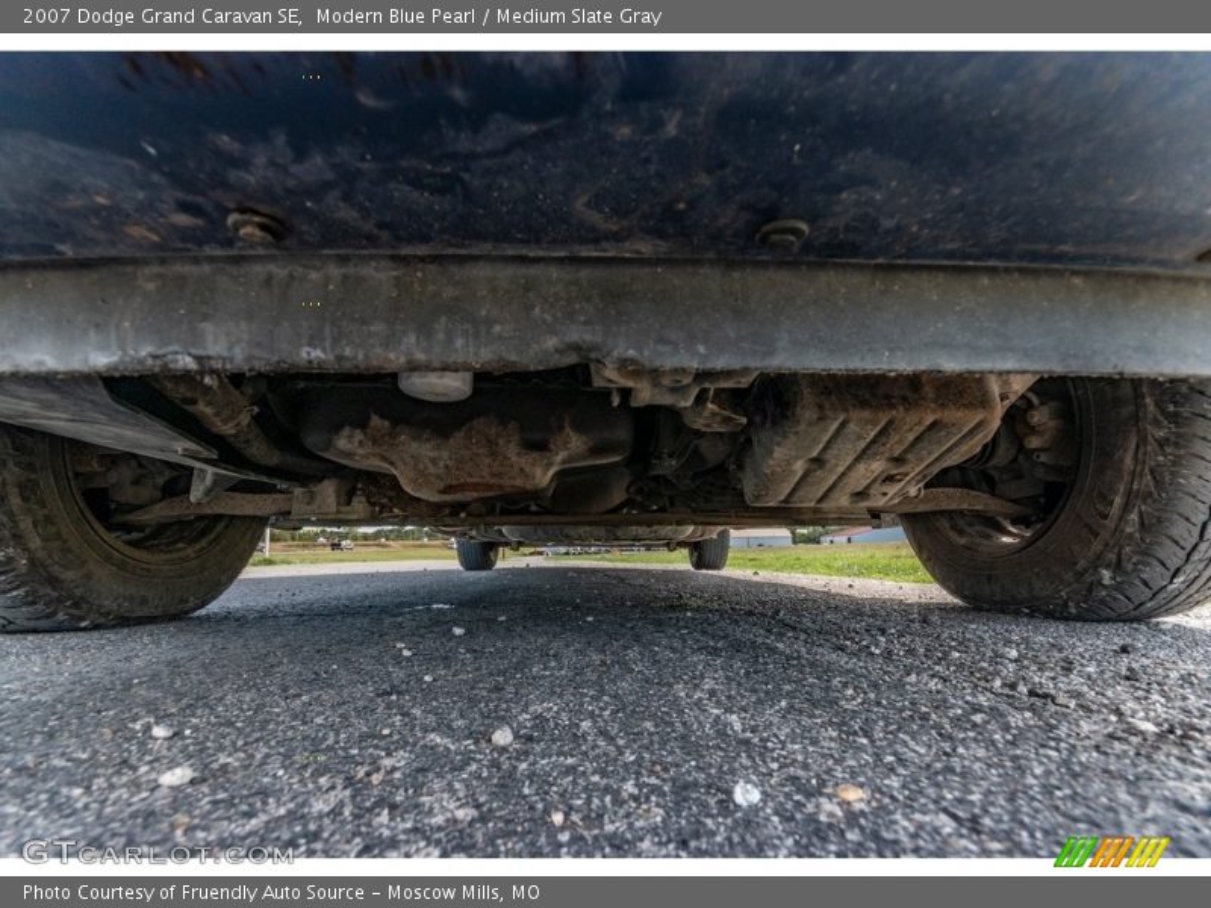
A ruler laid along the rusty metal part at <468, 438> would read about 48.0 centimetres.
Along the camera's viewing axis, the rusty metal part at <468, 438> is 95.1 centimetres out.
